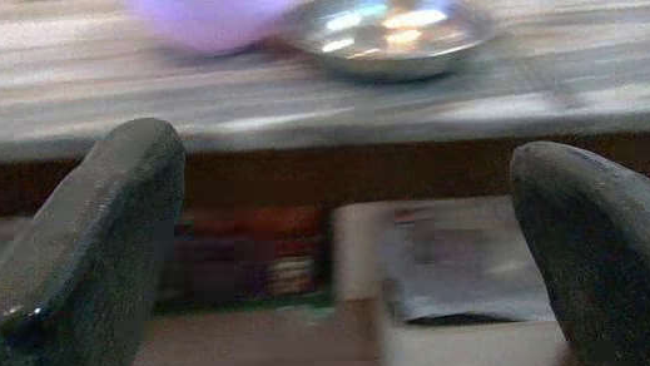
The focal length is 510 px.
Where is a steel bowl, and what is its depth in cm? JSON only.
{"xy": [368, 33], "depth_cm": 42.2}
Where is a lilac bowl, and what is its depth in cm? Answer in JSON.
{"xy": [218, 0], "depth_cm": 35.4}
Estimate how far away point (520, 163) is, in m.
0.099
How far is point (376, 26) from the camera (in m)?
0.427
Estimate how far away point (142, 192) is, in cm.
7.7
